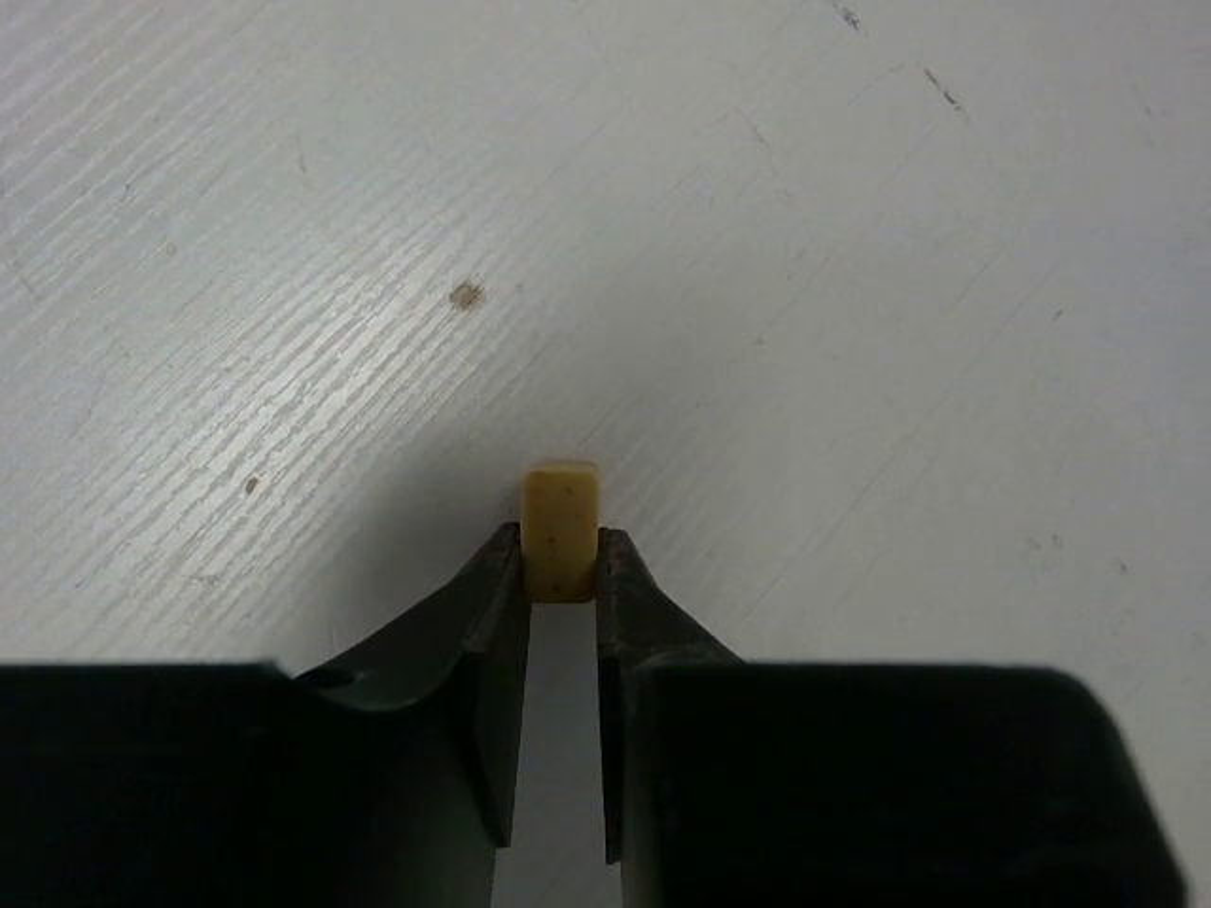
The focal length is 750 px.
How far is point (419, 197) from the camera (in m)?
0.147
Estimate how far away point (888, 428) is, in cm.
17.4
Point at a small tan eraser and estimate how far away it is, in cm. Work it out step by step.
Position in the image: (561, 487)
Endpoints: (521, 532), (596, 532)
Size in pixels = 596 − 521 = 75 px
Actual size ≈ 1.4 cm
Distance from the camera = focal length × actual size / size in pixels = 750 × 1.4 / 75 = 14.0 cm
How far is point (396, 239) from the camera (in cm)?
14.6
